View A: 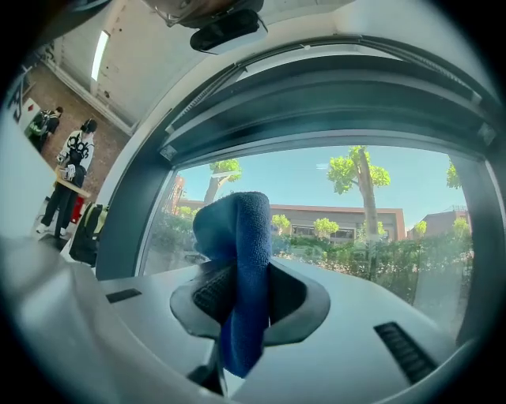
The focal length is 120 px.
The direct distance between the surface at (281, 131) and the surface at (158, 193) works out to 398 millimetres.
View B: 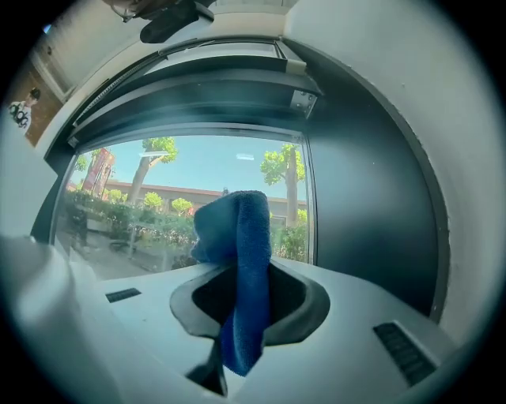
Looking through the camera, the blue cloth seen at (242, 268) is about 87 millimetres away.
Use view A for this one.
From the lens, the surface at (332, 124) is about 142 millimetres away.
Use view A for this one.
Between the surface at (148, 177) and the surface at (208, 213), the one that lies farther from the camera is the surface at (148, 177).
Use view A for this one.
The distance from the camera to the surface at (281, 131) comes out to 180 millimetres.
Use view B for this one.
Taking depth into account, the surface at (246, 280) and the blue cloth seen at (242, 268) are 11 millimetres apart.
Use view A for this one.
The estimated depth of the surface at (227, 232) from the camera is 105 millimetres.
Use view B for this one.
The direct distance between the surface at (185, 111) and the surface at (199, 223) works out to 216 millimetres.
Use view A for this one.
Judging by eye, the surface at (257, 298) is 79 millimetres from the camera.
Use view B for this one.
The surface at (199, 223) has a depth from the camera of 105 millimetres.
